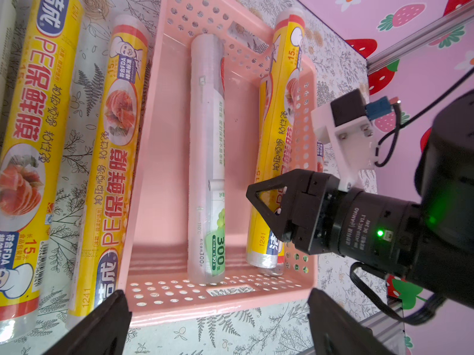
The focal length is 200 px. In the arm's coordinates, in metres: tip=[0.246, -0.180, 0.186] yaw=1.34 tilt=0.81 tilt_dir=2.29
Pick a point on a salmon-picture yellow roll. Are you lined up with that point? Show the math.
Salmon-picture yellow roll: at (25, 159)
Going straight down, the gripper lands at: (147, 249)
Error right in the image ≈ -0.110 m
Error up in the image ≈ 0.081 m
Image right, in the arm's axes = (cos(yaw), sin(yaw)) = (cos(1.34), sin(1.34)) = (0.229, 0.973)
Image up, in the arm's axes = (-sin(yaw), cos(yaw)) = (-0.973, 0.229)
Move = error right · image right + error up · image up = -0.110 · (0.229, 0.973) + 0.081 · (-0.973, 0.229) = (-0.104, -0.088) m
Target = tip + move = (0.246, -0.180) + (-0.104, -0.088) = (0.142, -0.268) m
Distance to move = √((-0.104)² + (-0.088)²) = 0.136 m
Lined up (within 0.02 m)? 0.136 ≥ 0.02, so no
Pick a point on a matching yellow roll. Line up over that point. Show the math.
Matching yellow roll: at (116, 154)
Going straight down, the gripper lands at: (147, 249)
Error right in the image ≈ -0.043 m
Error up in the image ≈ 0.096 m
Image right, in the arm's axes = (cos(yaw), sin(yaw)) = (cos(1.34), sin(1.34)) = (0.229, 0.973)
Image up, in the arm's axes = (-sin(yaw), cos(yaw)) = (-0.973, 0.229)
Move = error right · image right + error up · image up = -0.043 · (0.229, 0.973) + 0.096 · (-0.973, 0.229) = (-0.103, -0.020) m
Target = tip + move = (0.246, -0.180) + (-0.103, -0.020) = (0.143, -0.200) m
Distance to move = √((-0.103)² + (-0.020)²) = 0.105 m
Already lined up (within 0.02 m)? 0.105 ≥ 0.02, so no
